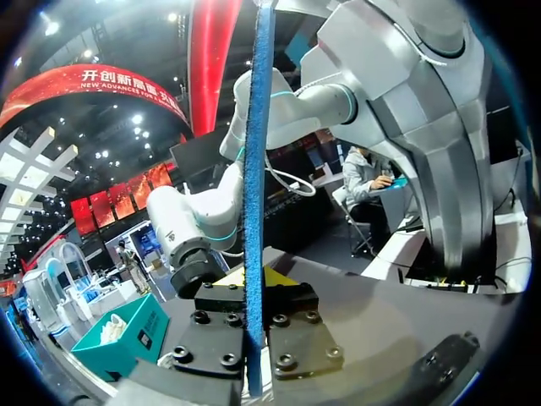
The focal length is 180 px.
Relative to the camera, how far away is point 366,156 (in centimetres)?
127.8

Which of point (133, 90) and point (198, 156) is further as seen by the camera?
point (133, 90)

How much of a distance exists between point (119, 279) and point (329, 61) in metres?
6.462

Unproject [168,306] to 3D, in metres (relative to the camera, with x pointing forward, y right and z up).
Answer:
(0.707, -0.482, -0.536)

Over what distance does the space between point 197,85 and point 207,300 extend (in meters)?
5.421

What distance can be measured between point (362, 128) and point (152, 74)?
17.401ft

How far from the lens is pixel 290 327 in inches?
2.52

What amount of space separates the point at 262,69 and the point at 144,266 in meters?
6.424

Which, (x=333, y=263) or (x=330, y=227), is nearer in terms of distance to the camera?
(x=333, y=263)

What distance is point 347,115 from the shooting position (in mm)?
407

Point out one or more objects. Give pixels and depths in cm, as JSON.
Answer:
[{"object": "insole", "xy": [254, 194], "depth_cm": 7.2}]

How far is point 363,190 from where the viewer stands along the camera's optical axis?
1123 millimetres

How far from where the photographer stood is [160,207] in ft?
1.113

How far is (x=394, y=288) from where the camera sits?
0.262 m

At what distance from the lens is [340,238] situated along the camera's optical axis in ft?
7.311

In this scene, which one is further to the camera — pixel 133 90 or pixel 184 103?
pixel 184 103

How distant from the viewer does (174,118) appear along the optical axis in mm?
4859

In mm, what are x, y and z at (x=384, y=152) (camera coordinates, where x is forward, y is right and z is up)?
(435, 365, 148)
